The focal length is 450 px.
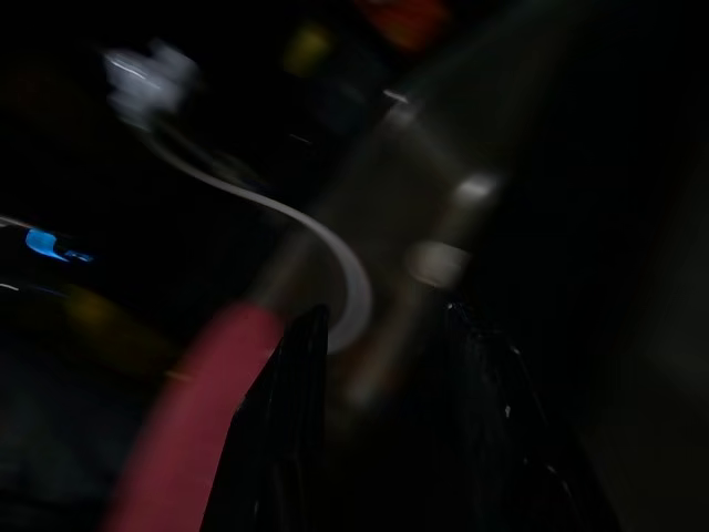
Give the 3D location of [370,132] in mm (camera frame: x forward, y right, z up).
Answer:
(678, 22, 211)

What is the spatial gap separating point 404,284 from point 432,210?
0.412 feet

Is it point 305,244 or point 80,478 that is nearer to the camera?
point 80,478

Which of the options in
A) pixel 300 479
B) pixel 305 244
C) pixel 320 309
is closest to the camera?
pixel 300 479

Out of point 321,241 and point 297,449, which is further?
point 321,241

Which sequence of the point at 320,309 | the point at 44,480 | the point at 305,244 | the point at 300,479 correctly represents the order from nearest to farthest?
the point at 300,479
the point at 320,309
the point at 44,480
the point at 305,244

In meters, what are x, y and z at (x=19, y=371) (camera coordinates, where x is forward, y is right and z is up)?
(0.385, -0.300, -0.092)

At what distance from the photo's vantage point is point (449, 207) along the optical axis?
68.0 centimetres

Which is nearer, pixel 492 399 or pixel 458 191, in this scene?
pixel 492 399

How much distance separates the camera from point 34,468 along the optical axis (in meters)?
0.372

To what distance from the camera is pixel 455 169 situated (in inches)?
26.70

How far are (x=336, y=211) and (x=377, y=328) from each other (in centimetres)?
17.8

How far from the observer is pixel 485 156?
2.181 feet

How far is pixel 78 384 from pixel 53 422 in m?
0.040

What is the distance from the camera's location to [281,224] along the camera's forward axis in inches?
24.06

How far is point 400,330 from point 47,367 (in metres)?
0.417

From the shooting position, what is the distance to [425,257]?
64.5cm

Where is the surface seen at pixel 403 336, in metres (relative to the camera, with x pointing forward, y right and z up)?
(0.624, 0.067, -0.096)

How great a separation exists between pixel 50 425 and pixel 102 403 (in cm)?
4.5

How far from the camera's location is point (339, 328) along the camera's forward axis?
0.619 meters

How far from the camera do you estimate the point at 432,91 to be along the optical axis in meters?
0.636

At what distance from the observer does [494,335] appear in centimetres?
8.8

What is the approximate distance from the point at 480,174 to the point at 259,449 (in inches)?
26.66
